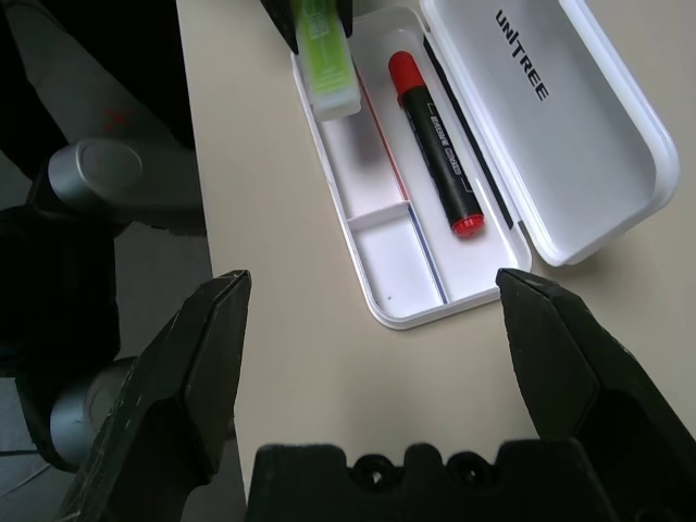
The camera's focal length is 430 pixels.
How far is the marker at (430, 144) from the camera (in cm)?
22.9
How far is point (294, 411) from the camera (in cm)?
21.9
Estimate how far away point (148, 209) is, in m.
0.444
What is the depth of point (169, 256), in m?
0.987
